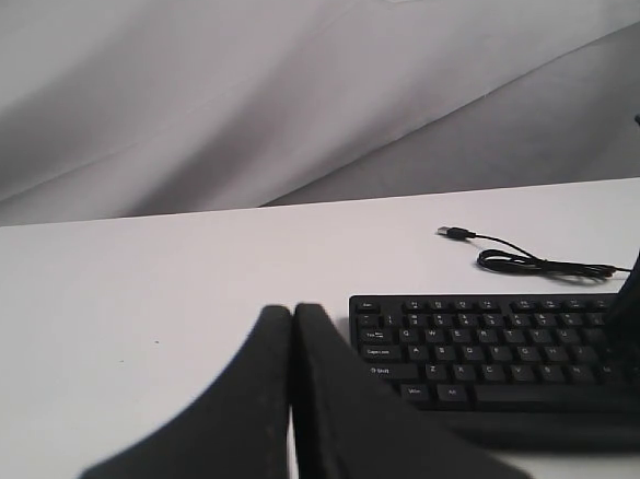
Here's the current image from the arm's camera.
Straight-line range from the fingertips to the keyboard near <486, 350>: 0.294 metres.
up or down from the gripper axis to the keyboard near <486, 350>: Down.
